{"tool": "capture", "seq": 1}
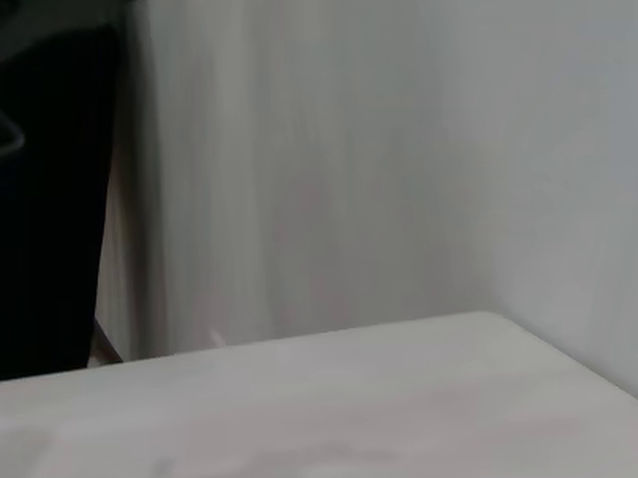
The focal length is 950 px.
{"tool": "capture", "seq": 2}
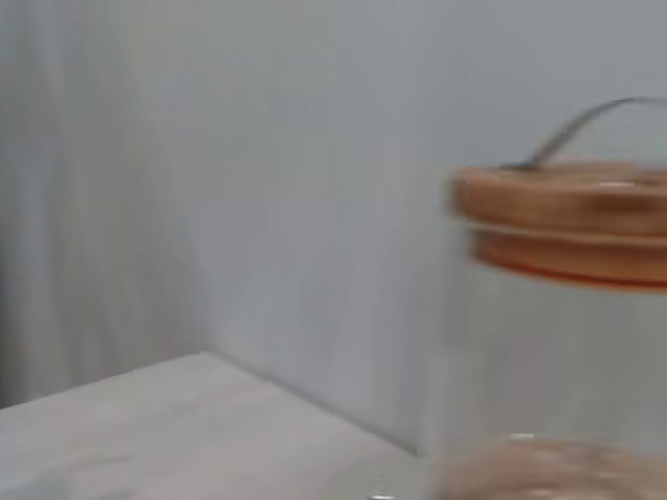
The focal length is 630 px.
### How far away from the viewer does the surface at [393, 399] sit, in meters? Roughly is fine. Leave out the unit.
0.67

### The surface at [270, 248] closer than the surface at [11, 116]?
Yes.

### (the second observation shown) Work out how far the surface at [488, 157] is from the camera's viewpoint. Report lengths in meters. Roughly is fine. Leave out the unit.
0.54

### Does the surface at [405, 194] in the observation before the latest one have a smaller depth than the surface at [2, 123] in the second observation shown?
Yes.

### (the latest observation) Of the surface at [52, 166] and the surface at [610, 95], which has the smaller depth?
surface at [610, 95]

